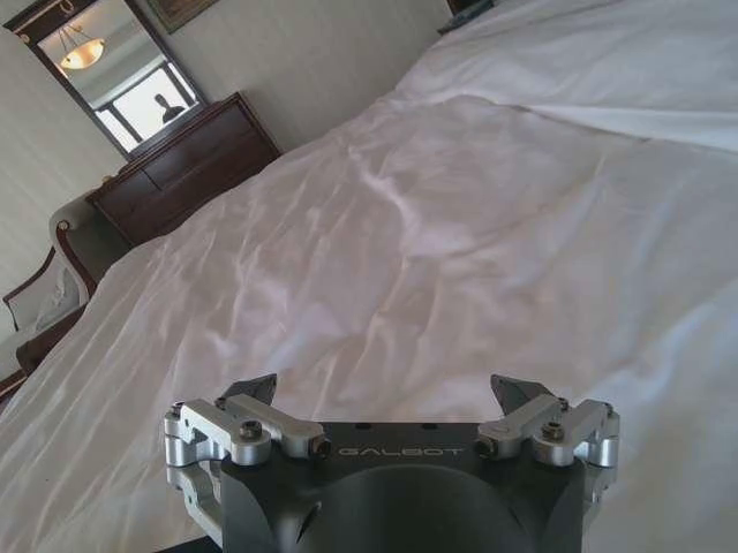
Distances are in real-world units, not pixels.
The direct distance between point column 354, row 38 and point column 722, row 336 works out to 3.39 meters.
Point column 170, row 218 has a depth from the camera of 2.92 meters.
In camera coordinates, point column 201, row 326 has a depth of 0.65 meters.
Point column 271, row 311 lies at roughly 0.57 meters from the camera.
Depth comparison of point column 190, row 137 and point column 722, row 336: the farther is point column 190, row 137.
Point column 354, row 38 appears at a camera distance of 3.15 meters.
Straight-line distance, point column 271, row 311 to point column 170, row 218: 2.65 meters.
